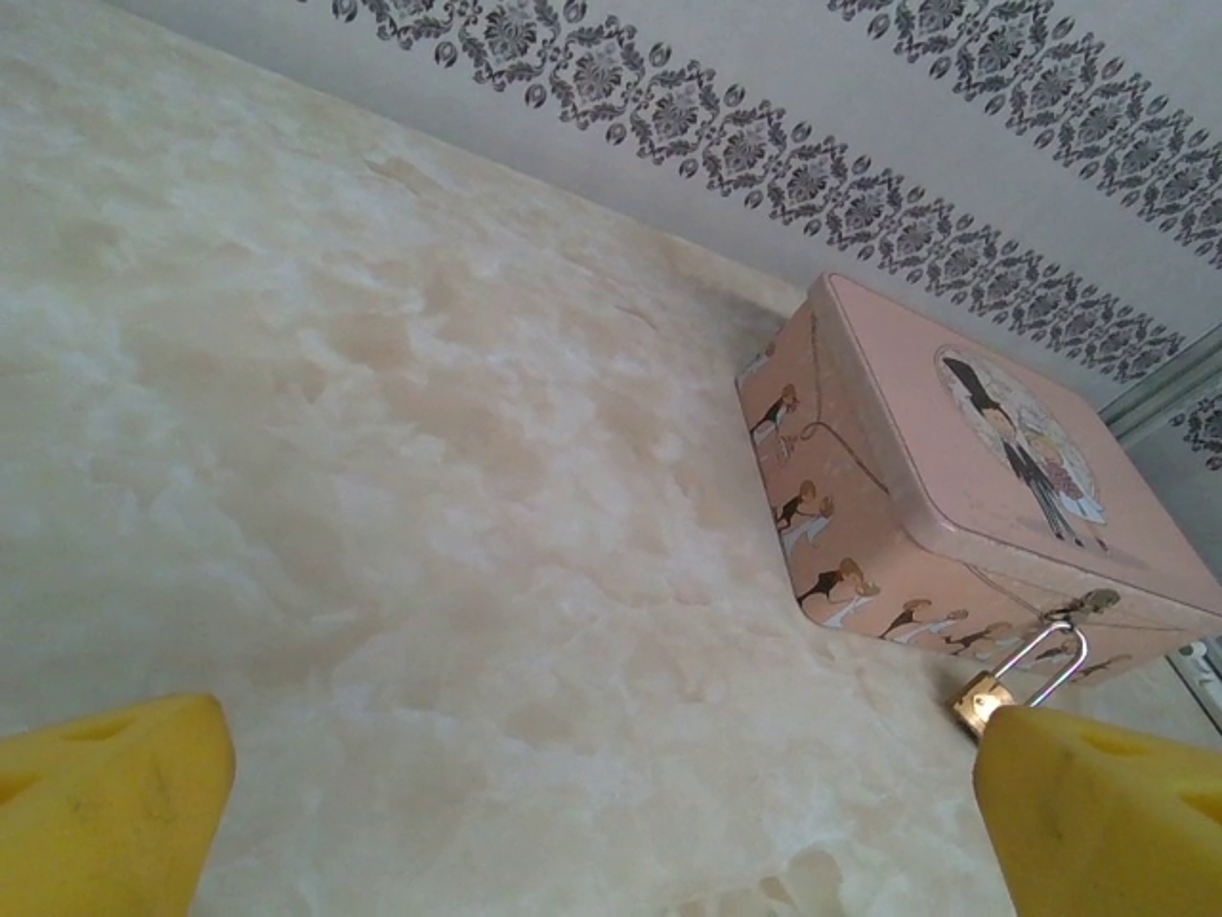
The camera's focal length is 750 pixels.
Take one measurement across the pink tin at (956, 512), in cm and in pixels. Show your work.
Actual span ≈ 27.6 cm
Endpoints: (739, 405), (1204, 635)
Span in pixels = √((1204 − 739)² + (635 − 405)²) = 519 px
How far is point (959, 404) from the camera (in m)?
0.388
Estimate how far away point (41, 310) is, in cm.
25.8
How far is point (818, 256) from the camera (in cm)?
60.7
